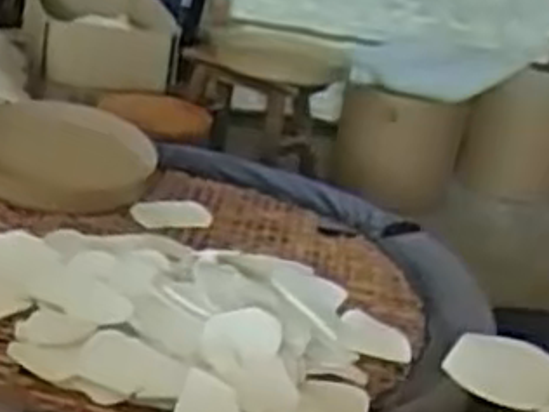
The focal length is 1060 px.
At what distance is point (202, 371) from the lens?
112.0cm

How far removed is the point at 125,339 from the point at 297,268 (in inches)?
13.05

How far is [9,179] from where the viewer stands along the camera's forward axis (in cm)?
169.4

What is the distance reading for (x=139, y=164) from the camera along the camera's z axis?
1.80 m

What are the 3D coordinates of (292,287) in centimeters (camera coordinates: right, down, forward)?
(2.3, 10.4, 136.9)

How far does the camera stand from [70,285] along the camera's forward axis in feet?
4.29

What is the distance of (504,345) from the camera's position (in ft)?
4.26

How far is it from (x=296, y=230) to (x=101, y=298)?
1.500 ft

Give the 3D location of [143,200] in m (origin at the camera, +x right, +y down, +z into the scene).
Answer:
(-0.216, -0.009, 1.746)

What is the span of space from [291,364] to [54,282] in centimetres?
33.3

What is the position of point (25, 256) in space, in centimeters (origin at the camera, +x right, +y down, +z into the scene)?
(-33.8, 6.8, 141.6)

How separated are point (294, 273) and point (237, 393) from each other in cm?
35.4

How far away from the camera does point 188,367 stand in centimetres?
112.3

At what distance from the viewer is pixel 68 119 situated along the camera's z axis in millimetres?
1944

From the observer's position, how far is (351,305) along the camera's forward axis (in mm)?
1381

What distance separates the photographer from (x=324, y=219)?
5.636 feet

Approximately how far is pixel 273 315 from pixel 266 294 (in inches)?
2.62
